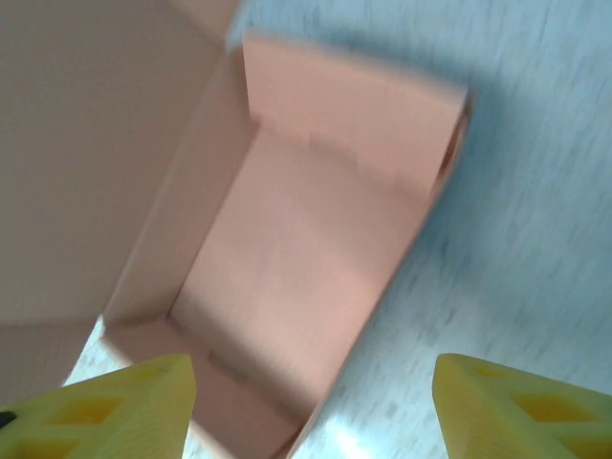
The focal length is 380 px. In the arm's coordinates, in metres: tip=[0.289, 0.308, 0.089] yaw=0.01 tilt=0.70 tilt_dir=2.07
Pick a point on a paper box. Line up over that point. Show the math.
Paper box: at (306, 239)
Going straight down, the gripper lands at: (378, 334)
Error right in the image ≈ -0.034 m
Error up in the image ≈ 0.044 m
Image right, in the arm's axes = (cos(yaw), sin(yaw)) = (cos(0.01), sin(0.01)) = (1.000, 0.010)
Image up, in the arm's axes = (-sin(yaw), cos(yaw)) = (-0.010, 1.000)
Move = error right × image right + error up × image up = -0.034 × (1.000, 0.010) + 0.044 × (-0.010, 1.000) = (-0.034, 0.044) m
New position = tip + move = (0.289, 0.308) + (-0.034, 0.044) = (0.255, 0.352) m
Distance to move = √((-0.034)² + 0.044²) = 0.056 m
Lined up already (within 0.02 m)? 0.056 ≥ 0.02, so no
